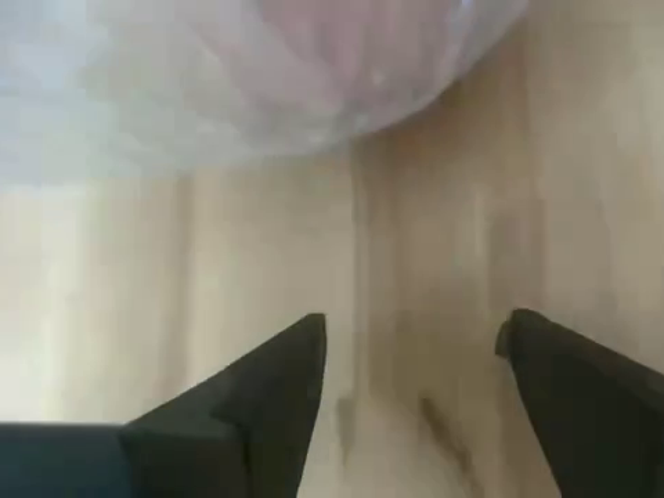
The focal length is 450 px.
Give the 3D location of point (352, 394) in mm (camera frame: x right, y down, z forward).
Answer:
(6, 41, 127)

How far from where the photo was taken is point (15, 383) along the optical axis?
155 mm

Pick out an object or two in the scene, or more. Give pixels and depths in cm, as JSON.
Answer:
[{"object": "wrap", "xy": [194, 69], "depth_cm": 15.7}]

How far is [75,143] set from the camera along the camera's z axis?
0.166 m

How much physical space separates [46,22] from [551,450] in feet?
0.706

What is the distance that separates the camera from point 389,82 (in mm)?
139

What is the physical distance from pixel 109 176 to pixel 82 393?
7.1 cm

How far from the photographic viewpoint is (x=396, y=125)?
0.137m

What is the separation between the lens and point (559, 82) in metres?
0.127

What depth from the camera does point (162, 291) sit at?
14.8cm

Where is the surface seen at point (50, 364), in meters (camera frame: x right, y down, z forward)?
(-0.091, 0.038, 0.153)

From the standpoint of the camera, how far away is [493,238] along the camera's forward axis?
0.409 ft

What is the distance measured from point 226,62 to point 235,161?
0.034 m

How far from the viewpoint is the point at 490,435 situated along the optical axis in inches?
4.58

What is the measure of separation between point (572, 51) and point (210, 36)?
4.60 inches

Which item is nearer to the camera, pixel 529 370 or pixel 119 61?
pixel 529 370

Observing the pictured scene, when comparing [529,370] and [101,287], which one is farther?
[101,287]
